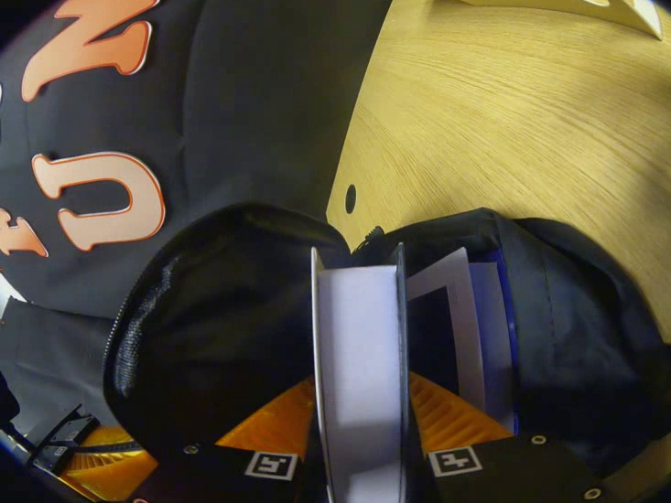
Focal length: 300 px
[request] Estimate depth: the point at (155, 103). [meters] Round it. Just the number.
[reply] 0.37
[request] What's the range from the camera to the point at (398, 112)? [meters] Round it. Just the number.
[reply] 0.33
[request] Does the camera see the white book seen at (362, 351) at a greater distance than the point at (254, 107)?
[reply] No.
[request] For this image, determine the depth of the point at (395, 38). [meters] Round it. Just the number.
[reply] 0.32
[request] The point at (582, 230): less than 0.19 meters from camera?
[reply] Yes.
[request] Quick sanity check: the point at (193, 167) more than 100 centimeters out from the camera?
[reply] No.
